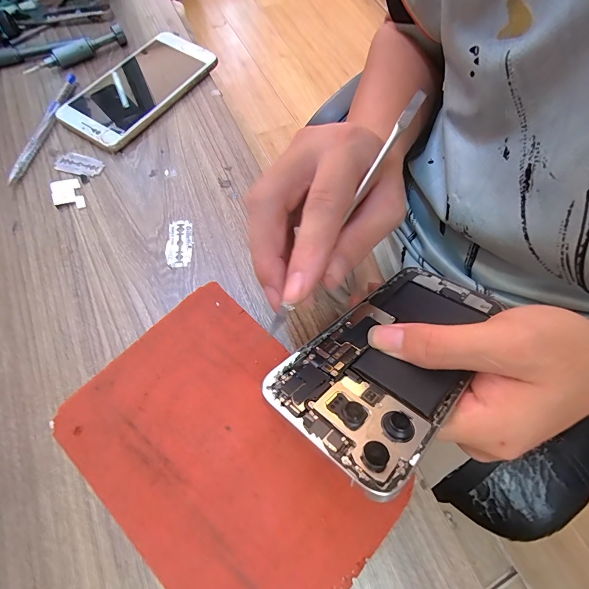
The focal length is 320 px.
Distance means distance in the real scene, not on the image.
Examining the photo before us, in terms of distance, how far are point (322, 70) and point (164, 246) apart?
1573 millimetres

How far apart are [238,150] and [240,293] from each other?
0.143 metres

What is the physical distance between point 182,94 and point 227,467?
33.4cm

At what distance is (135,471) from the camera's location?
0.157 metres

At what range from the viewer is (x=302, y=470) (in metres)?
0.160

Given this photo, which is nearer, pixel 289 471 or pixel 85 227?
pixel 289 471

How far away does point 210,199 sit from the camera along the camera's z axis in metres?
0.273

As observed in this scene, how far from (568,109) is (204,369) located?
0.268 meters

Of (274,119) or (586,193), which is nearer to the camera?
(586,193)

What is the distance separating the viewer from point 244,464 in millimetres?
160

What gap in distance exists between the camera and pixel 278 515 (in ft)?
0.498

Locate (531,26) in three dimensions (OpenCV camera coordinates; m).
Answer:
(0.146, -0.165, 0.196)

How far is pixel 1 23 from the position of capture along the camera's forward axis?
0.343 metres

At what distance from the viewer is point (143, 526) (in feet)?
0.487

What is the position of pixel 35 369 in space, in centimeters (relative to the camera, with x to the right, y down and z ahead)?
(-17.7, 5.1, 21.7)

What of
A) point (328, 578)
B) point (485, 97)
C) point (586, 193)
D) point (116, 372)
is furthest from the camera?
point (485, 97)

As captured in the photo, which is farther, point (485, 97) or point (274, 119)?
point (274, 119)

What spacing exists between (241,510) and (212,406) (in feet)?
0.164

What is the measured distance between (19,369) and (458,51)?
0.393m

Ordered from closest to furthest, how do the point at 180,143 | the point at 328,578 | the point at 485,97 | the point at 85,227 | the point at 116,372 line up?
the point at 328,578, the point at 116,372, the point at 485,97, the point at 85,227, the point at 180,143

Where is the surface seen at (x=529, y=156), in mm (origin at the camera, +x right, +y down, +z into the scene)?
(167, -98, 226)

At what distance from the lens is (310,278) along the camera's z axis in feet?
0.494

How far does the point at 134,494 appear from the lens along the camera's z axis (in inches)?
6.02
